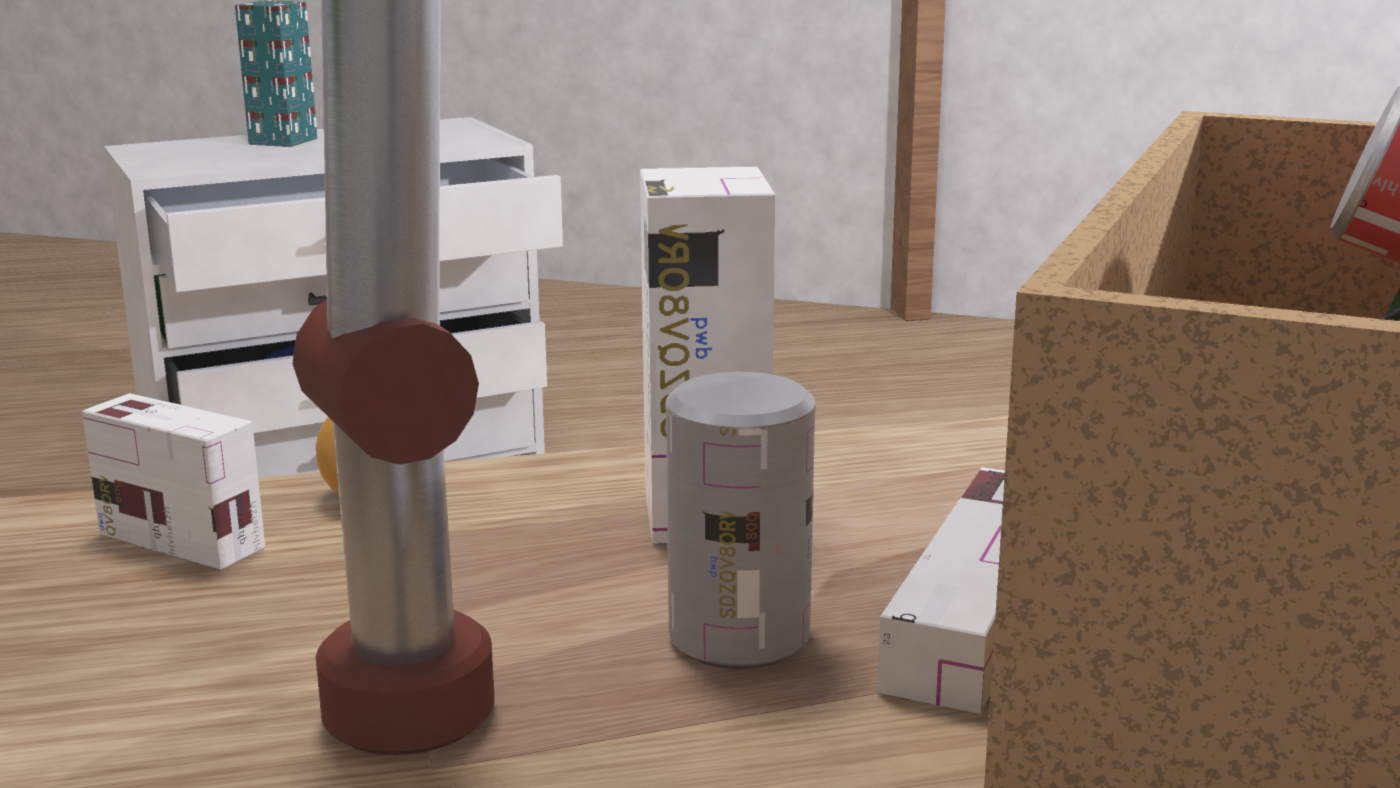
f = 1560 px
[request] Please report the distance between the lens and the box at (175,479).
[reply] 80.0 centimeters
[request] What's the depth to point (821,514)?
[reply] 86.7 centimeters
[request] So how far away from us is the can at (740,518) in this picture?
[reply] 67.5 centimeters
